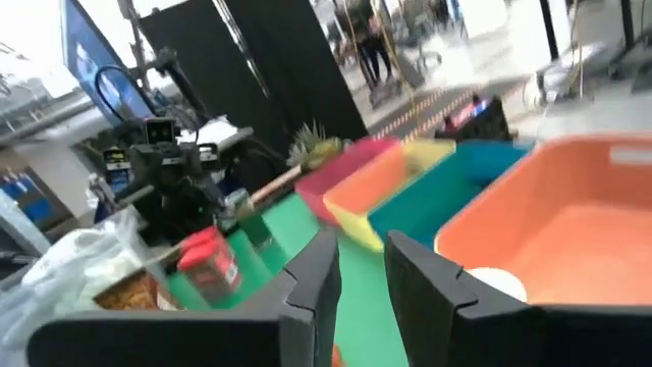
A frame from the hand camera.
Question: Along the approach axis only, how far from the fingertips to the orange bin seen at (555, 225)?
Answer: 20.8 centimetres

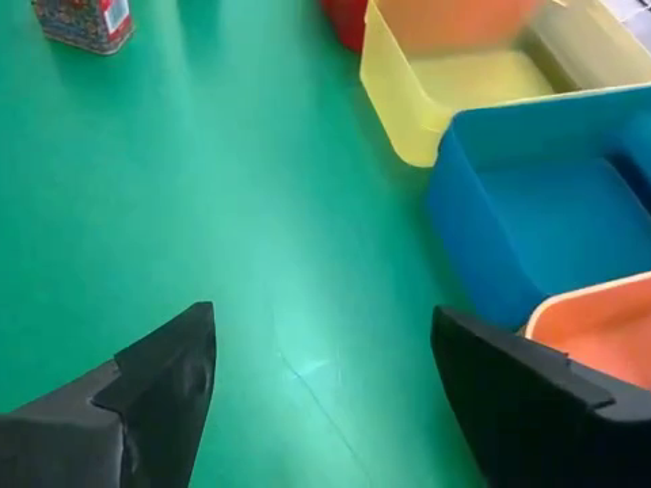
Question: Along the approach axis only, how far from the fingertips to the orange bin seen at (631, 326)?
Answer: 14.3 centimetres

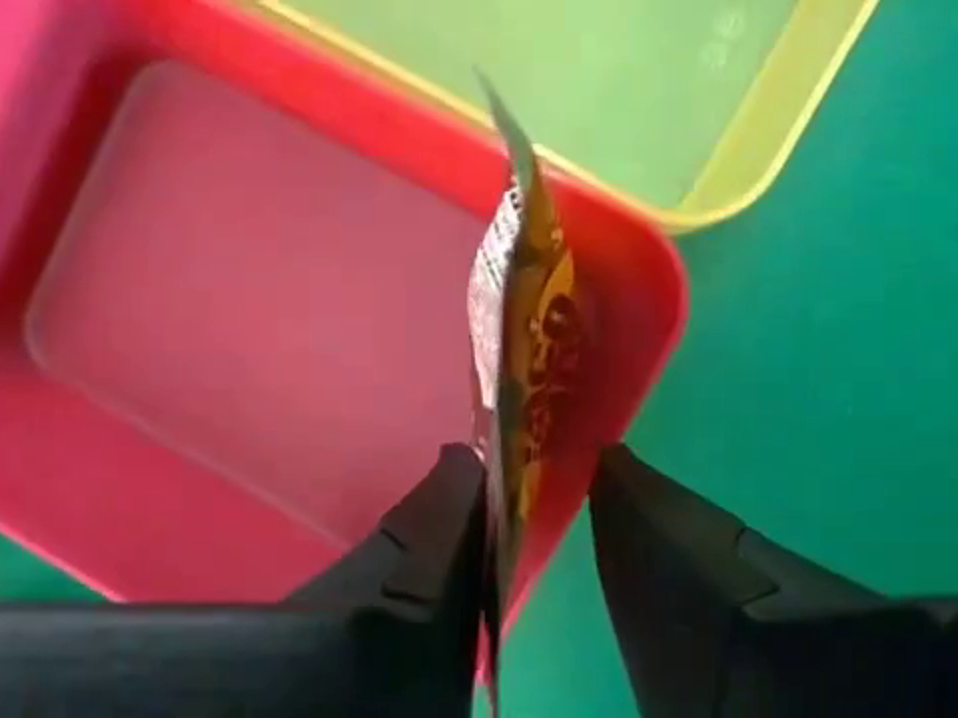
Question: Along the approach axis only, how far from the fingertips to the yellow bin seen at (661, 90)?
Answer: 10.2 centimetres

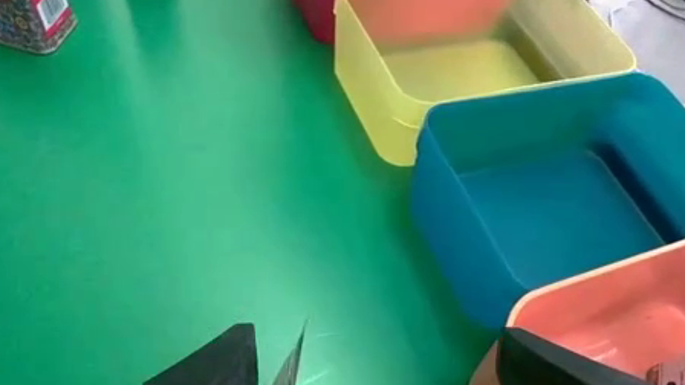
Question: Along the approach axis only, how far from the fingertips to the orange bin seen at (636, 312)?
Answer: 18.1 centimetres

